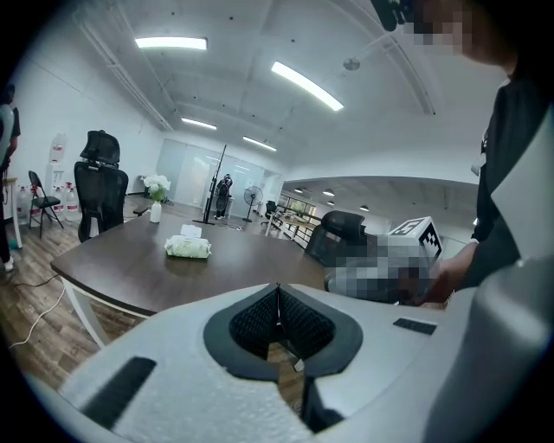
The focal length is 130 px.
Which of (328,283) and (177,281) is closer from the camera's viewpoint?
(328,283)

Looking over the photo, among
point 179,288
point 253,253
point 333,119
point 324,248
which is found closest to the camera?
point 179,288

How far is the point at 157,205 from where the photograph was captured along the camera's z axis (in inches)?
24.40

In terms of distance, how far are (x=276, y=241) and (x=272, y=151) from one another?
5.271 meters

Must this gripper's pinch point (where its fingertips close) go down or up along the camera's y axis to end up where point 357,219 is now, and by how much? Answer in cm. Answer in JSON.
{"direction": "up", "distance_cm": 5.2}

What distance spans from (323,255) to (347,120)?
12.603ft

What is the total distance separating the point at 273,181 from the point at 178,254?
560.9 centimetres

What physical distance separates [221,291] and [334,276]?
0.364 m

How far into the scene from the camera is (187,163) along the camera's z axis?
428.0 cm

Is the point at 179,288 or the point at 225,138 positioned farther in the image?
the point at 225,138

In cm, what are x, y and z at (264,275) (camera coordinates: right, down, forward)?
(-5.3, 24.4, 53.6)

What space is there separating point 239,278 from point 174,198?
552.3 centimetres

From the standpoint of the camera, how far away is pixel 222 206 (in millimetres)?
4142

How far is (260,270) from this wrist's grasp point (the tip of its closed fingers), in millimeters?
500

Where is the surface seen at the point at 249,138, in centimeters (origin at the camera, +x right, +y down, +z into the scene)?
(-89.2, -266.5, 389.9)

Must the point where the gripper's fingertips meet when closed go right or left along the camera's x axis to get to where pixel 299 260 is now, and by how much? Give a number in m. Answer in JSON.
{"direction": "right", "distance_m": 0.139}

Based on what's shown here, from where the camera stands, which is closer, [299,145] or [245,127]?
[245,127]

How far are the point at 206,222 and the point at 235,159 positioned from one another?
383.8 cm

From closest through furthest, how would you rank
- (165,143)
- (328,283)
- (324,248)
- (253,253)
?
(328,283)
(253,253)
(324,248)
(165,143)

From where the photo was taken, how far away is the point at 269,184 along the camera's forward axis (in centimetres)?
572.2

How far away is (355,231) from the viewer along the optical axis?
0.717 meters

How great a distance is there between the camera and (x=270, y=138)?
4928 millimetres

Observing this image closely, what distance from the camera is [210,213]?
438.7 cm

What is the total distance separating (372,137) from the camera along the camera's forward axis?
2.305 meters

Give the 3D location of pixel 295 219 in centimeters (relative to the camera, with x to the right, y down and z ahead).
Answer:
(46.5, 0.7, 319.0)

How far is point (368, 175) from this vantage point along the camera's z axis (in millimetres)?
2411

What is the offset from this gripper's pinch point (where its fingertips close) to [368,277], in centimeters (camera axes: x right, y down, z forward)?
(10.2, 1.7, 2.1)
